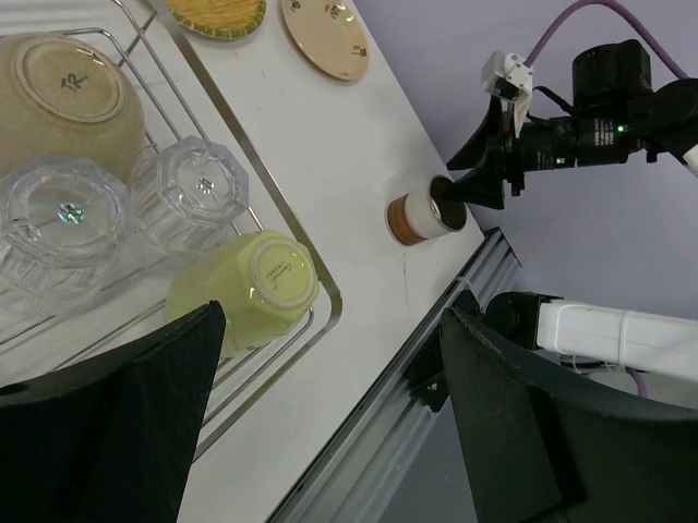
From where the camera sits, does the beige bowl near (67, 104) lie nearer than the point at (392, 229)?
=> Yes.
At what distance from the camera does the pale green mug near (255, 283) appear? I need it in cm. Number only.
=> 26.7
What distance separates the point at (345, 222) from the camera? I need it in cm. Number only.
=> 53.1
Please report the distance between the lens and the point at (457, 335). I need it in cm. Number only.
=> 12.8
Tell me how far into the scene the point at (181, 166) sits, measured from the camera. I need it in cm. Number only.
=> 28.3
distance camera the point at (300, 114)
I need it in cm. Number only.
=> 52.9
Tell me how far into the scene the point at (469, 414) sits, measured from the camera. I need it in cm. Number only.
=> 11.5
